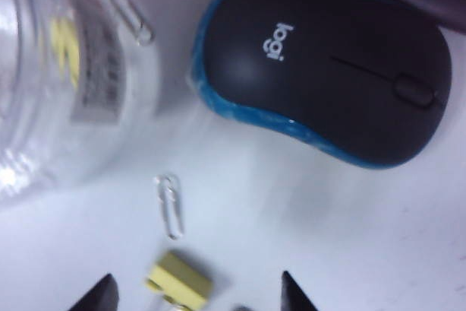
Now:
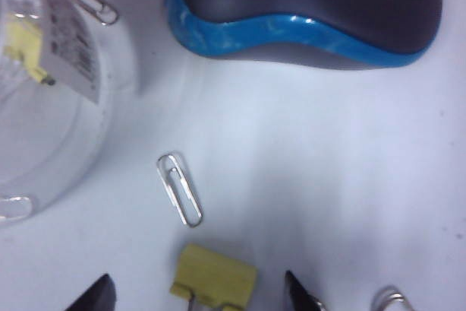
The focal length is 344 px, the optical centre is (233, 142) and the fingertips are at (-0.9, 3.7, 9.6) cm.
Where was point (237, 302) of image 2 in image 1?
[191, 306]
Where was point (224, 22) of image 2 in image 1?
[231, 102]
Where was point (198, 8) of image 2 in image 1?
[214, 83]
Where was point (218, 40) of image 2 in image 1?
[225, 111]
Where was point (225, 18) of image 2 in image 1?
[233, 100]
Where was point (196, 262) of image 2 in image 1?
[168, 267]
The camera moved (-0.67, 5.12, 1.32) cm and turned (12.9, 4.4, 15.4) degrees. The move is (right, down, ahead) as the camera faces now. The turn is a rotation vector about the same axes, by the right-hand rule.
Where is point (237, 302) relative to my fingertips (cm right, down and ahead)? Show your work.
In image 1: (191, 306)
Lens distortion: small
Without the rotation = (191, 306) rotated by (-12.9, -4.4, -15.4) degrees = (220, 426)
Disparity in y = 426 - 302 = 124 px
Pixels from centre = 426 - 142 = 284 px
Depth = (focal length · move down - pixels from centre · move ahead) / disparity = (344 · 5.12 - 284 · 1.32) / 124 = (1761.28 - 374.88) / 124 = 1386.4 / 124 = 11.2 cm
Right of the camera = (x - centre x) · depth / focal length = (237 - 233) · 11.2 / 344 = 0.1 cm
Down from the camera = (y - centre y) · depth / focal length = (302 - 142) · 11.2 / 344 = 5.2 cm
Offset = (right, down, depth) - fingertips = (0.1, 5.2, 11.2) - (-0.9, 3.7, 9.6) = (1.0, 1.5, 1.6) cm
Is that point where the fingertips would close? no
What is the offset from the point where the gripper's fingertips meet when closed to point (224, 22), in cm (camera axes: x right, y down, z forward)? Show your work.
In image 1: (231, 102)
Lens distortion: small
Without the rotation = (231, 102) rotated by (-12.9, -4.4, -15.4) degrees = (205, 184)
Disparity in y = 184 - 22 = 162 px
Pixels from centre = 184 - 142 = 42 px
Depth = (focal length · move down - pixels from centre · move ahead) / disparity = (344 · 5.12 - 42 · 1.32) / 162 = (1761.28 - 55.44) / 162 = 1705.84 / 162 = 10.5 cm
Right of the camera = (x - centre x) · depth / focal length = (224 - 233) · 10.5 / 344 = -0.3 cm
Down from the camera = (y - centre y) · depth / focal length = (22 - 142) · 10.5 / 344 = -3.7 cm
Offset = (right, down, depth) - fingertips = (-0.3, -3.7, 10.5) - (-0.9, 3.7, 9.6) = (0.6, -7.4, 0.9) cm
Is that point where the fingertips would close? no
